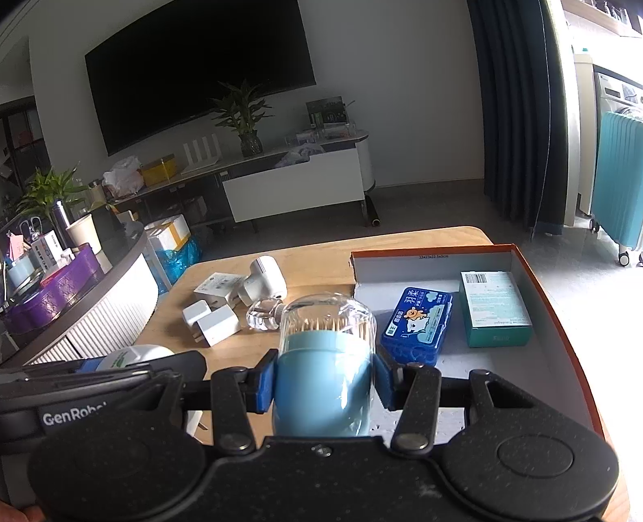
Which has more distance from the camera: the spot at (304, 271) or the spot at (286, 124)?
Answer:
spot at (286, 124)
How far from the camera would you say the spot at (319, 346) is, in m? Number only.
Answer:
0.112
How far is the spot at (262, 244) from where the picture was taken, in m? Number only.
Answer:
1.474
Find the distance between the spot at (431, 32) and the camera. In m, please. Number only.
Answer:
1.137
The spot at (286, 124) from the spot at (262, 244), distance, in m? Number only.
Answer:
0.643
